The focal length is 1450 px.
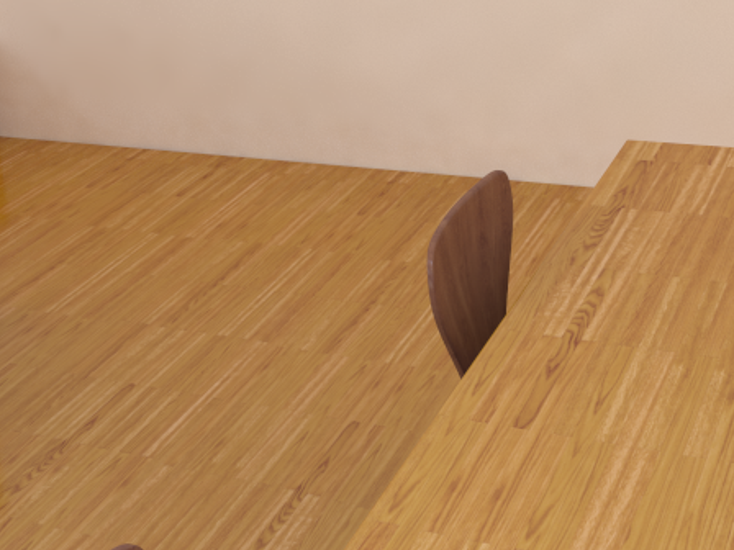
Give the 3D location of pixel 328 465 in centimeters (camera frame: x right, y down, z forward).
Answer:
(-8, 37, 282)

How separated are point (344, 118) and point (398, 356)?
136 cm

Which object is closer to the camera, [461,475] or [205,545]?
[461,475]

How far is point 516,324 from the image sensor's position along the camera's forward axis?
6.46ft

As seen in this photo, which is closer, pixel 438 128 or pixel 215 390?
pixel 215 390

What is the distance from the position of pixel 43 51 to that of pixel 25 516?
242cm

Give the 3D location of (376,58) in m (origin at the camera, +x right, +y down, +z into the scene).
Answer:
(0.02, -0.64, 4.33)

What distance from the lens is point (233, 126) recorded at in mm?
4586

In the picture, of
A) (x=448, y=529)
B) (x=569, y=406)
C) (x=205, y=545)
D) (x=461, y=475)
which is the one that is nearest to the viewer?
(x=448, y=529)

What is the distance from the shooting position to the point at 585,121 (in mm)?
4184

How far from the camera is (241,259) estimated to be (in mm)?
3808

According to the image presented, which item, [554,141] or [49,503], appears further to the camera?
[554,141]

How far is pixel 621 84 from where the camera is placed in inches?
162

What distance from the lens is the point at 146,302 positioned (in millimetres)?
3567

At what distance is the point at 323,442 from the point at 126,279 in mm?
1012

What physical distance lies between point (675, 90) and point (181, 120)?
5.04 ft

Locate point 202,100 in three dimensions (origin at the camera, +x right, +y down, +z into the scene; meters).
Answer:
(-0.52, -0.55, 4.59)

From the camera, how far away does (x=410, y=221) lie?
4.03 metres

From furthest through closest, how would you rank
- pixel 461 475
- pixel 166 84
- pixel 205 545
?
pixel 166 84 > pixel 205 545 > pixel 461 475

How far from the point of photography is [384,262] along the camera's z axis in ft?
12.3

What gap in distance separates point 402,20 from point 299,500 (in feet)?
6.39

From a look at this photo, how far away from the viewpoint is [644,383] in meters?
1.81

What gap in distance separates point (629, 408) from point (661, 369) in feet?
0.37
